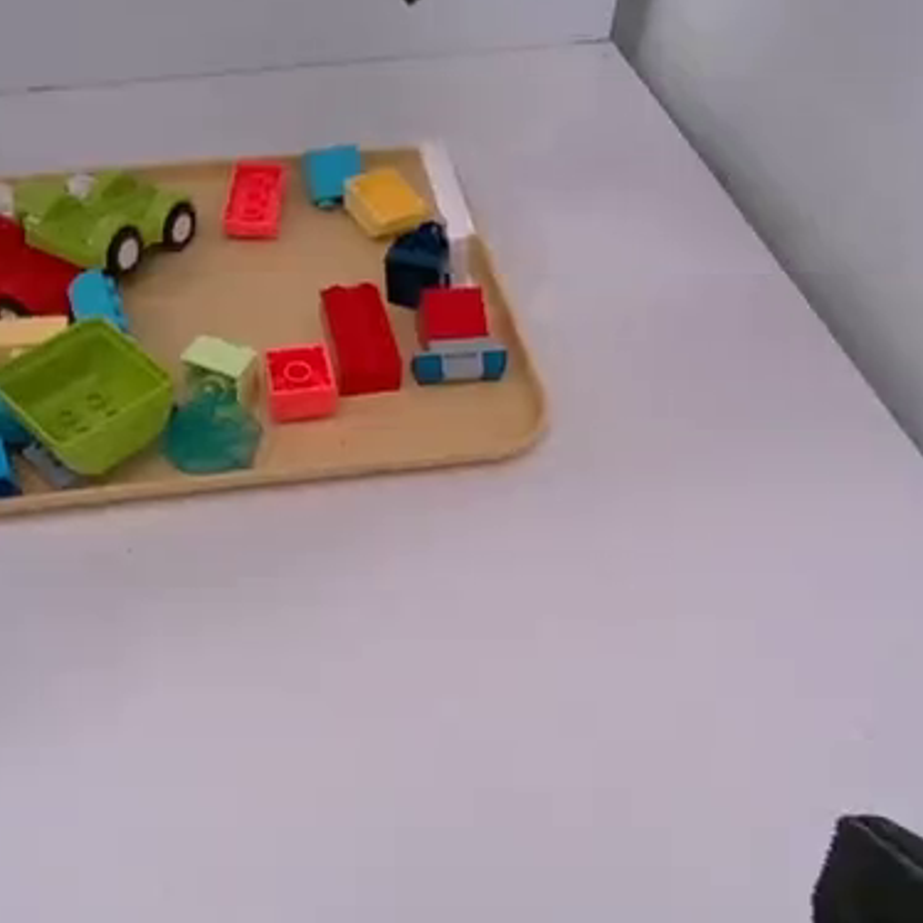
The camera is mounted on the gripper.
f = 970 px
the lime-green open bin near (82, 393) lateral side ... Left
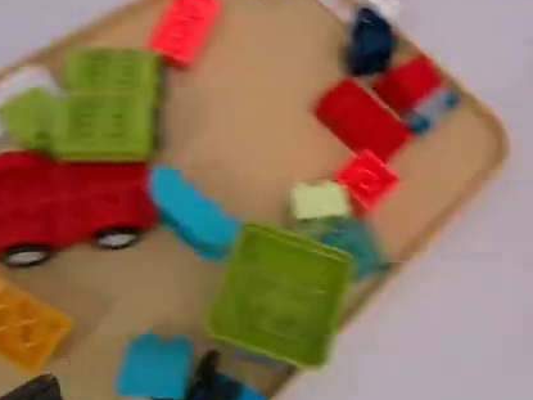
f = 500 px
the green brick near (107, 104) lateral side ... Left
